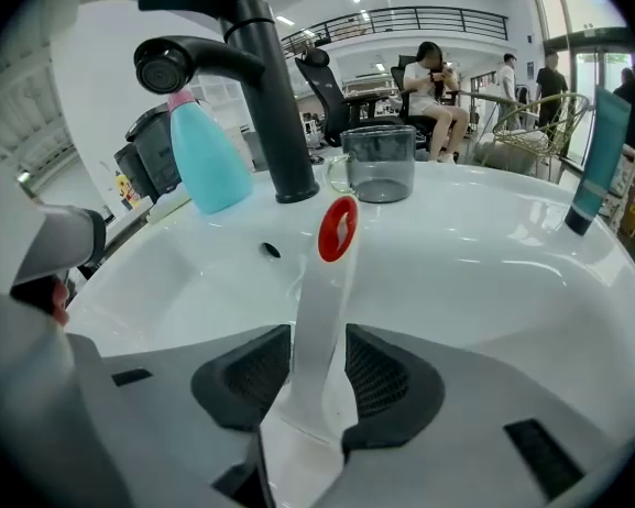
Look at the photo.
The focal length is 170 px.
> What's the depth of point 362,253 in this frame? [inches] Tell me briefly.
About 3.9 inches from the camera.
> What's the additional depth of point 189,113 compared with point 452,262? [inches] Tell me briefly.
Approximately 1.4 inches.
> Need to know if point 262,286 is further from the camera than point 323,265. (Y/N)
Y
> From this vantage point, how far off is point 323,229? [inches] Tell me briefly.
Maybe 3.8 inches.
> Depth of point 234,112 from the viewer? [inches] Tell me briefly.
About 80.7 inches.
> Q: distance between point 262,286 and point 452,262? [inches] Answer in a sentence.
It comes to 7.0 inches.
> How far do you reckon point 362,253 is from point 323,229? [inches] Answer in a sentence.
They're about 1.1 inches apart.
